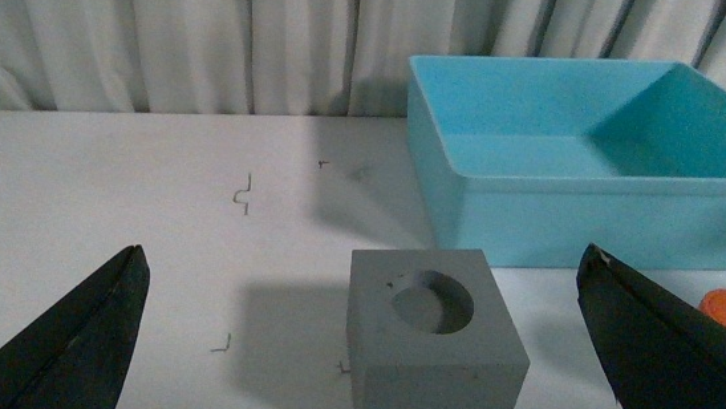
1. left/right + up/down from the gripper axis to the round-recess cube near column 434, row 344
6.4cm right, then 17.5cm down
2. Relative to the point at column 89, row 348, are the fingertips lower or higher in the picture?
higher
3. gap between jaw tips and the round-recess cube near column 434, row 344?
about 22.1cm
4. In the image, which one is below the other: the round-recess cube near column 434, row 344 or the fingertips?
the round-recess cube near column 434, row 344
